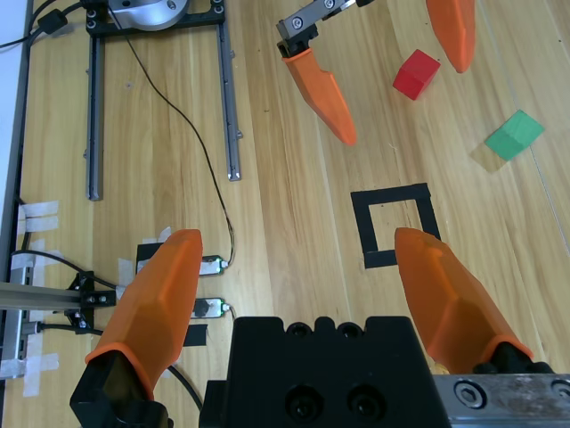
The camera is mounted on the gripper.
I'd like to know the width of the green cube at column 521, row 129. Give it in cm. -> 3.8 cm wide.
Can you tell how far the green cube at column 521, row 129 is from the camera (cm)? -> The camera is 43.7 cm from the green cube at column 521, row 129.
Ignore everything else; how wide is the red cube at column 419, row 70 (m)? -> Looks like 0.041 m.
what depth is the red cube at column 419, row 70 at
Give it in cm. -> The red cube at column 419, row 70 sits about 46.2 cm away.
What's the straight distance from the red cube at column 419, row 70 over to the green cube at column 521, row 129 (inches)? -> About 5.9 in.
